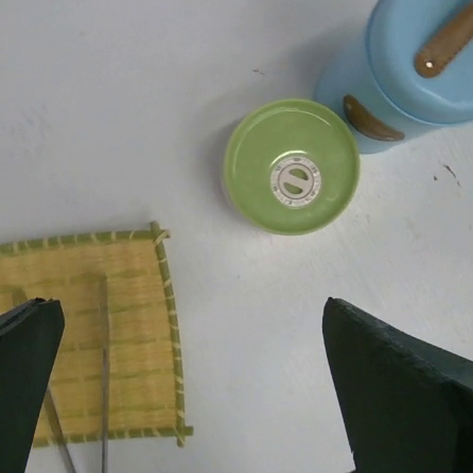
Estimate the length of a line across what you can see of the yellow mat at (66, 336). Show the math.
Actual size ≈ 20.9 cm
Edge pixels: (56, 237), (77, 443)
Size in pixels = √((77 - 56)² + (443 - 237)²) = 207 px
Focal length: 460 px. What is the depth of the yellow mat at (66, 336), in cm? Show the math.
Distance from the camera = focal length × actual size / size in pixels = 460 × 20.9 / 207 = 46.4 cm
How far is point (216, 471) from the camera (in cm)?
47.9
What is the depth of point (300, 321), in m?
0.468
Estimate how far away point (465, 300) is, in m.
0.464
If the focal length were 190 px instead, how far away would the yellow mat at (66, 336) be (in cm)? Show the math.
Distance from the camera = focal length × actual size / size in pixels = 190 × 20.9 / 207 = 19.2 cm
